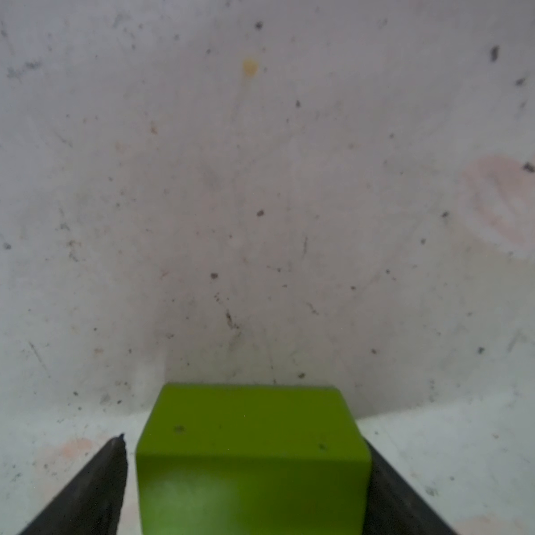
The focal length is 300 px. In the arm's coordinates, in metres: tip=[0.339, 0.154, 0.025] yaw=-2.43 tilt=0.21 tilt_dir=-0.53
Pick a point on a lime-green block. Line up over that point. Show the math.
Lime-green block: pixel (251, 458)
Where the gripper would land: (232, 455)
Offset right in the image ≈ 0.006 m
Offset up in the image ≈ 0.013 m
Image right, in the arm's axes = (cos(yaw), sin(yaw)) = (cos(-2.43), sin(-2.43)) = (-0.757, -0.653)
Image up, in the arm's axes = (-sin(yaw), cos(yaw)) = (0.653, -0.757)
Move = offset right * image right + offset up * image up = 0.006 * (-0.757, -0.653) + 0.013 * (0.653, -0.757) = (0.004, -0.014) m
New position = tip + move = (0.339, 0.154) + (0.004, -0.014) = (0.343, 0.140) m
Length of the move = sqrt(0.004^2 + (-0.014)^2) = 0.015 m
Lined up before the move (within 0.02 m)? 0.015 < 0.02, so yes
